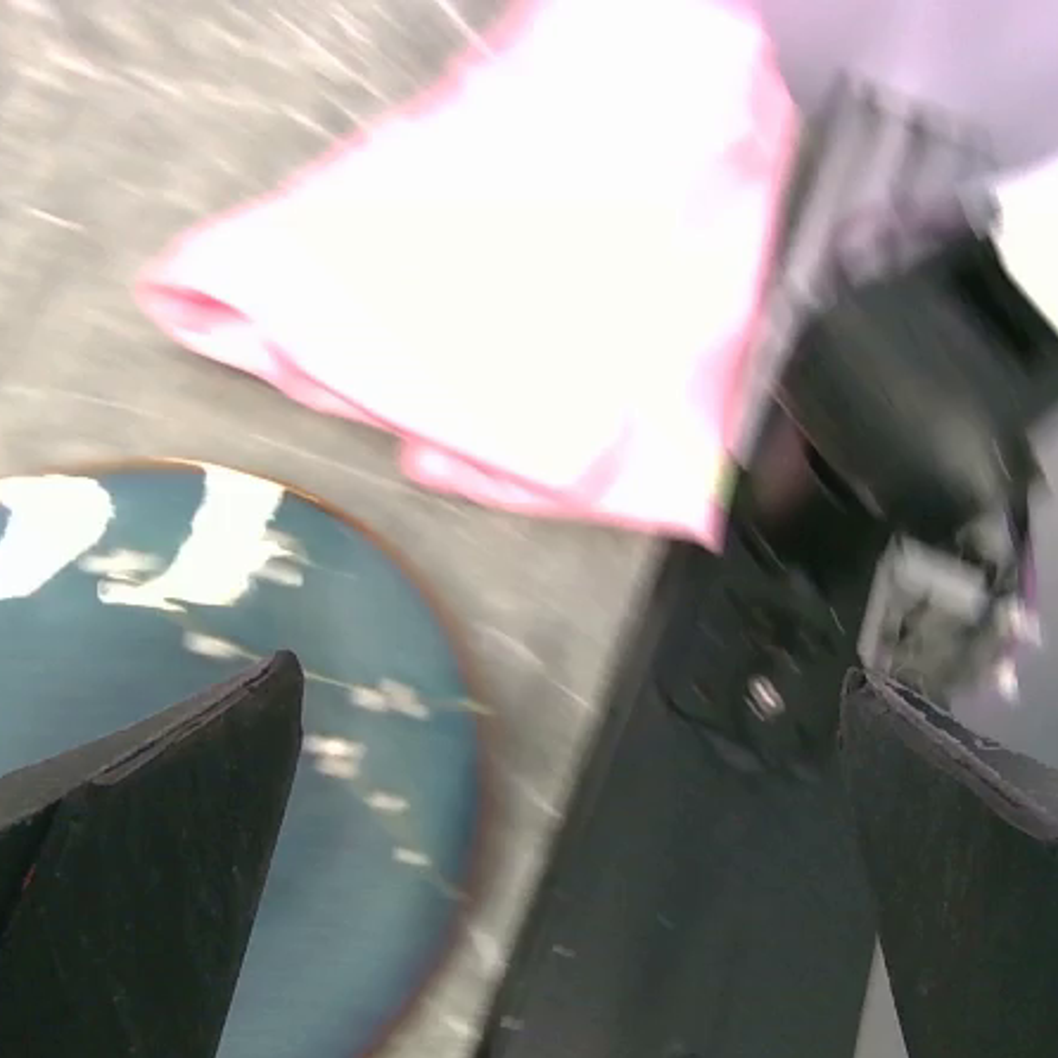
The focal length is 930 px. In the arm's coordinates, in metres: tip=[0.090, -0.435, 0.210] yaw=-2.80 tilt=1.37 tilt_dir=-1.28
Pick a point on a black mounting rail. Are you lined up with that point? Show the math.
Black mounting rail: pixel (682, 947)
Going straight down, the gripper lands at: (449, 878)
Gap right in the image: about 0.081 m
Gap up in the image: about -0.018 m
Image right, in the arm's axes = (cos(yaw), sin(yaw)) = (cos(-2.80), sin(-2.80)) = (-0.942, -0.335)
Image up, in the arm's axes = (-sin(yaw), cos(yaw)) = (0.335, -0.942)
Move = gap right * image right + gap up * image up = 0.081 * (-0.942, -0.335) + (-0.018) * (0.335, -0.942) = (-0.082, -0.010) m
Goal = tip + move = (0.090, -0.435) + (-0.082, -0.010) = (0.008, -0.445) m
Length of the move = sqrt((-0.082)^2 + (-0.010)^2) = 0.083 m
Lined up (within 0.02 m)? 0.083 >= 0.02, so no
